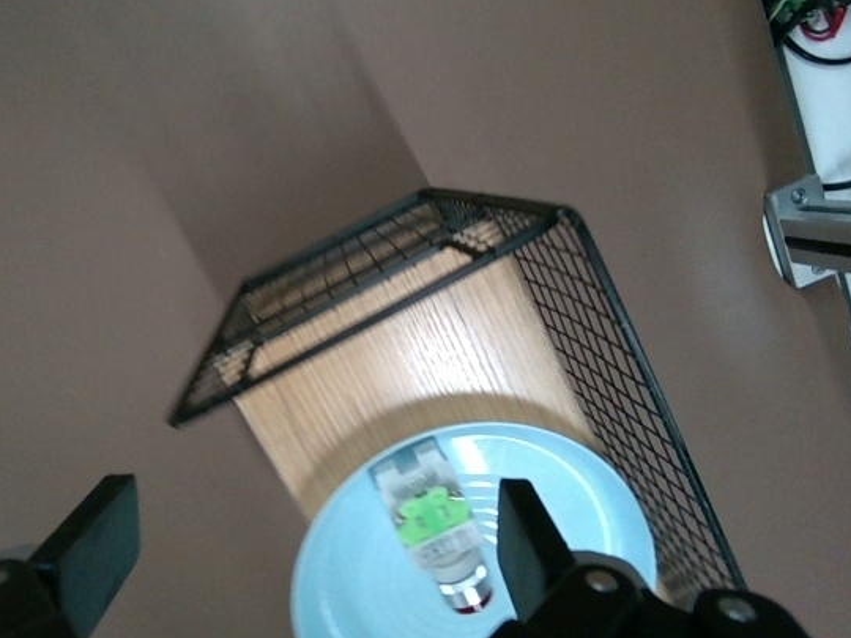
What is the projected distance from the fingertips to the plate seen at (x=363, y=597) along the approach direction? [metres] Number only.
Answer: 0.147
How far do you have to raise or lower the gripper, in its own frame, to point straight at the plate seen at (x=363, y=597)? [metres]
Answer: 0.119 down
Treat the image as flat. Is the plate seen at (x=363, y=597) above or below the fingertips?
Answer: below
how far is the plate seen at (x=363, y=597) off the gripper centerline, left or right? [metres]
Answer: 0.014 to the right
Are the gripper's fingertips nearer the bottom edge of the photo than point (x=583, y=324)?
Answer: yes
